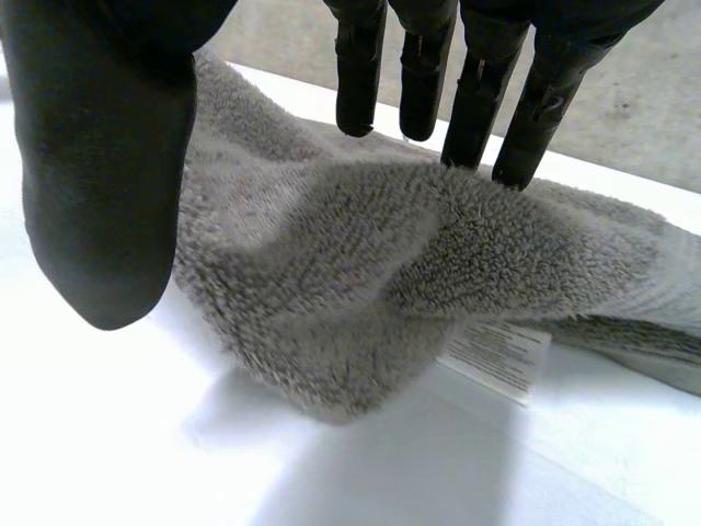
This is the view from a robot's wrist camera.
### How far away from the viewer does the spot at (636,162) sit? Reply in plain English.
About 56 centimeters.

### Find the difference in distance from the camera, the spot at (458,38) versus the spot at (642,114). Reply in plain English.
It's 8 centimeters farther away.

### From where the camera is, is the spot at (644,50) the more distant one compared to the spot at (312,111)?
No.

### How far off is the spot at (312,111) from the spot at (644,50)? Reply in plain English.
Close to 44 centimeters.

### How far is the spot at (700,127) from me, looking through this camera? Reply in plain English.
I'd say 51 centimeters.

